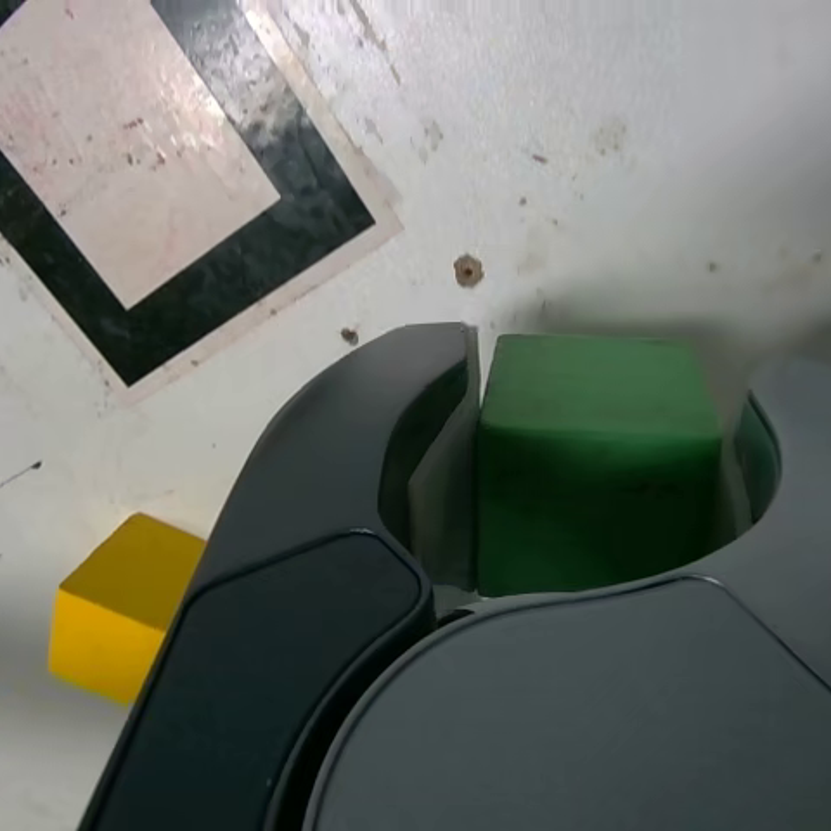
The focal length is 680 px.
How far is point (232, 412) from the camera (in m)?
0.206
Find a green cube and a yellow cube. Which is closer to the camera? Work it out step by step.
Green cube: pixel (598, 468), depth ≈ 10.6 cm
Yellow cube: pixel (125, 606), depth ≈ 20.3 cm
Compare the depths: 10.6 < 20.3
Answer: green cube
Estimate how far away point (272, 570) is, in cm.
7.3
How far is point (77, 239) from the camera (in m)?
0.190
